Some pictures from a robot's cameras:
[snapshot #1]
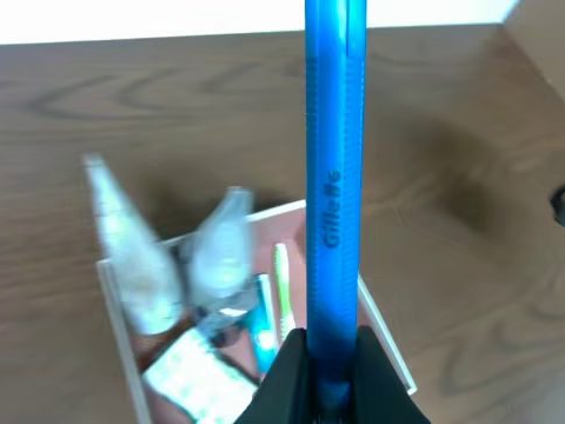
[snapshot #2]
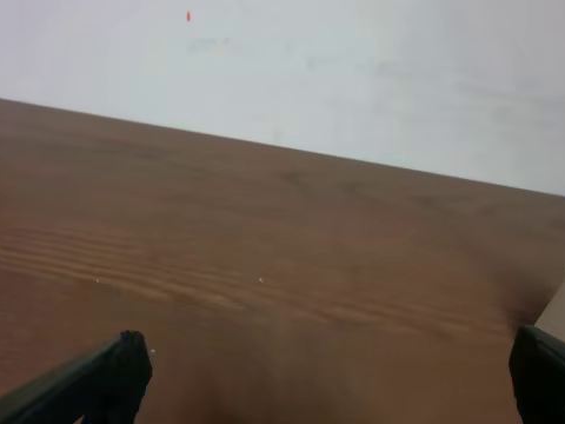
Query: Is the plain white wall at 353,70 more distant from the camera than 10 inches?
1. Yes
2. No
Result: 1.
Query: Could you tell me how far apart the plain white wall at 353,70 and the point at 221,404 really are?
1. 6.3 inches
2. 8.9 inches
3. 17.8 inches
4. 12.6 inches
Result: 3.
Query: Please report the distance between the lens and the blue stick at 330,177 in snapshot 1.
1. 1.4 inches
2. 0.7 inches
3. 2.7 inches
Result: 3.
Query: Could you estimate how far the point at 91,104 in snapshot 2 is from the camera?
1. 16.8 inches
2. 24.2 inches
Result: 2.
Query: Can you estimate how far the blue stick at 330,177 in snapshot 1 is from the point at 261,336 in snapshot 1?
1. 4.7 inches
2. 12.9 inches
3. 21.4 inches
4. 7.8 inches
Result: 2.
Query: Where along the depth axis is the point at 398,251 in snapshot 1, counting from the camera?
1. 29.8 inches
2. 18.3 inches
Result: 2.
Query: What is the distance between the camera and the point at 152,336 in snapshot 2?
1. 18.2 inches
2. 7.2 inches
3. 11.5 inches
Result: 3.
